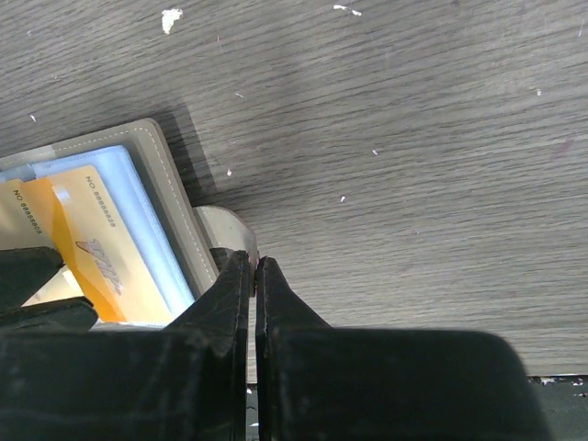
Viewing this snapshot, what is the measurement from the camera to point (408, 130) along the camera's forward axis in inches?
5.99

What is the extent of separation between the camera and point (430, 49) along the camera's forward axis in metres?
0.14

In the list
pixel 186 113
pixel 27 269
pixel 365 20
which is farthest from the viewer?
pixel 27 269

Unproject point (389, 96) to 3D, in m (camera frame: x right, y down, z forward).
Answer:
(0.034, -0.045, 0.147)

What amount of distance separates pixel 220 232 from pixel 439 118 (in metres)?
0.10

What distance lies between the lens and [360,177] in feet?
0.54

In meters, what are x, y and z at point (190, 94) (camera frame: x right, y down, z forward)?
(-0.042, -0.051, 0.157)

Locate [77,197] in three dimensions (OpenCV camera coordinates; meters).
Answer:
(-0.099, -0.010, 0.174)

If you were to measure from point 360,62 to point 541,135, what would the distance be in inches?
2.71

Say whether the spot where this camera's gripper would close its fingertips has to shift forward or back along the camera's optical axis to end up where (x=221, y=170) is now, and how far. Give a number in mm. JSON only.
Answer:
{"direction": "forward", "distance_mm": 22}

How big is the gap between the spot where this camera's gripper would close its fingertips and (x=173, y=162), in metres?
0.06

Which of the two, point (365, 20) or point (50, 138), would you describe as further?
point (50, 138)

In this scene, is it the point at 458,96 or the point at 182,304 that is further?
the point at 182,304

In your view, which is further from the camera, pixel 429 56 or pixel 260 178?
pixel 260 178

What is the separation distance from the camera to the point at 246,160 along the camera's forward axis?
0.548ft

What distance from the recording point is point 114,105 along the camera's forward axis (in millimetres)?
164

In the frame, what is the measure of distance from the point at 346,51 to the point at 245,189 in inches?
2.70

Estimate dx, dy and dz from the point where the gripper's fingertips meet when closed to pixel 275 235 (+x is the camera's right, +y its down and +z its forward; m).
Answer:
(0.006, -0.011, 0.033)

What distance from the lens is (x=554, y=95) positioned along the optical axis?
0.14 metres

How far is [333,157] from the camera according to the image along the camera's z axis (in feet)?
0.53

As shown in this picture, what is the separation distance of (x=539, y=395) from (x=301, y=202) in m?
0.15

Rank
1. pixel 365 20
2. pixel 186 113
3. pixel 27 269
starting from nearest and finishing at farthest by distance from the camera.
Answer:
pixel 365 20
pixel 186 113
pixel 27 269

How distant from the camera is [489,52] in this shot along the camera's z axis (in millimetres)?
137

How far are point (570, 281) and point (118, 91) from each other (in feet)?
0.67

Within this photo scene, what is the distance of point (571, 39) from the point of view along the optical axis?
0.433 feet

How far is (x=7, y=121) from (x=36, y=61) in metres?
0.04

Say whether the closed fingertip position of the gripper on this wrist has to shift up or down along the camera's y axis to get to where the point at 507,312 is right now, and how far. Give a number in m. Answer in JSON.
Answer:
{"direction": "down", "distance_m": 0.023}
